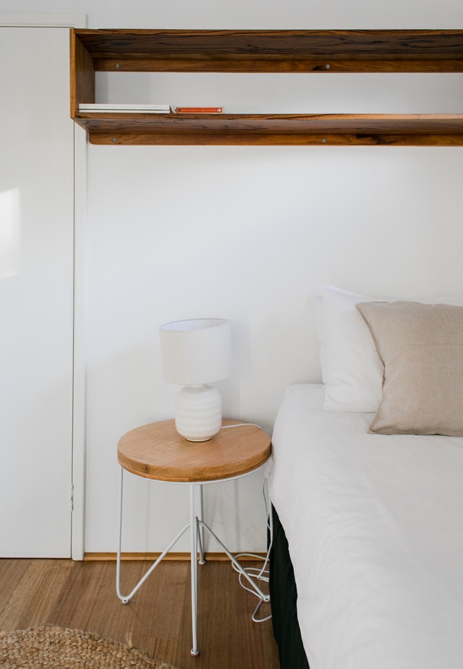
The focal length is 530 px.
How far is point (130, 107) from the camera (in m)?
1.875
